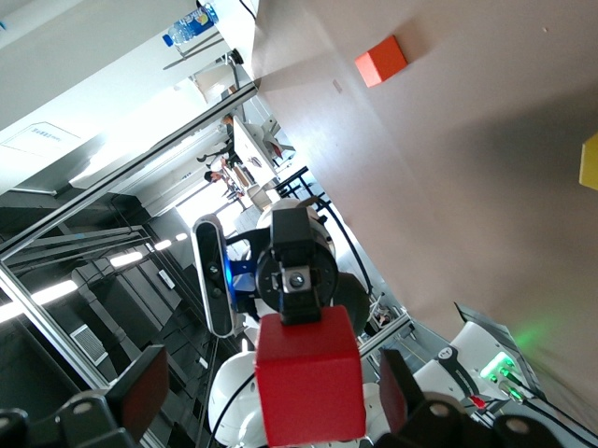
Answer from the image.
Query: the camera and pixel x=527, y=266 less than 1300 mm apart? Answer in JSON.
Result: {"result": true}
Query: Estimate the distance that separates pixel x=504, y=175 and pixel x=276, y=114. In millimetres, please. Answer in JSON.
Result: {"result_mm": 1061}
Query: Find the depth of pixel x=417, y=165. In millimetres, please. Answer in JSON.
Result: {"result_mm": 697}
